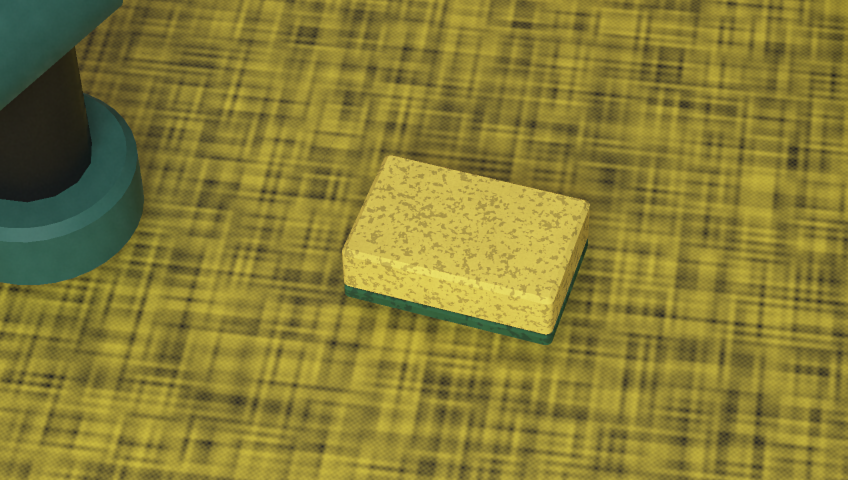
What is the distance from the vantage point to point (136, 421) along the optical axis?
95.6 centimetres

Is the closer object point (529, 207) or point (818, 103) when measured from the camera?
point (529, 207)

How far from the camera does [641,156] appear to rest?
3.423ft

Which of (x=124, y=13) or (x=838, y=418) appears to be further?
(x=124, y=13)

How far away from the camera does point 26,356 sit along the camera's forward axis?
38.51 inches

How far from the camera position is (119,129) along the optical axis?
1010 millimetres

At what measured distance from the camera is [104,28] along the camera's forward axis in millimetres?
1099

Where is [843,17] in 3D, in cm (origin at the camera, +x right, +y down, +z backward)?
(18.8, -10.0, -109.6)

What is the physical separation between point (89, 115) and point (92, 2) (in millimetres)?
96

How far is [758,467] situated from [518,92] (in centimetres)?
21.9

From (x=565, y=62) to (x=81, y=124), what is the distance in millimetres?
227

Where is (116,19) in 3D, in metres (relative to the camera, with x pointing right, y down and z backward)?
(-0.139, -0.100, -1.103)

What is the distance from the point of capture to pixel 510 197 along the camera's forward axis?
0.991 meters

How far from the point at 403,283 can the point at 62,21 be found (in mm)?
172

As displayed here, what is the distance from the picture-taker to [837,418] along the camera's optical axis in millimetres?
952

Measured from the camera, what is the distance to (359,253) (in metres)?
0.973
